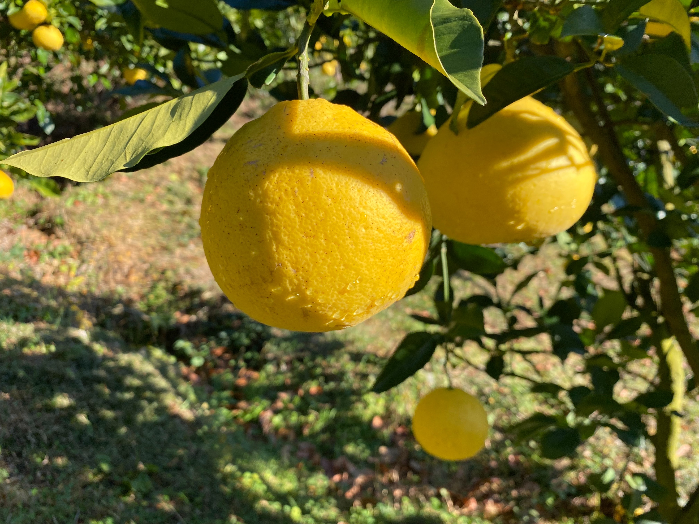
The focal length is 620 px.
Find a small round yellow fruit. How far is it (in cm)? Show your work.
Pixel: (314, 216)
Edge pixels: (256, 120), (371, 313)
Span in the image = √((371 - 256)² + (313 - 120)²) = 225 px
True span ≈ 9.6 cm
Distance from the camera = focal length × true span / span in the image = 620 × 9.6 / 225 = 26.5 cm
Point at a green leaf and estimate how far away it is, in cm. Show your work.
Pixel: (518, 84)
Edge pixels: (466, 120), (562, 59)
Span in the image = √((562 - 466)² + (120 - 59)²) = 114 px
True span ≈ 5.7 cm
Distance from the camera = focal length × true span / span in the image = 620 × 5.7 / 114 = 31.0 cm
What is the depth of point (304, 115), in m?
0.270
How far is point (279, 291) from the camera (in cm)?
26.1
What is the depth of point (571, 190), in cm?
32.4
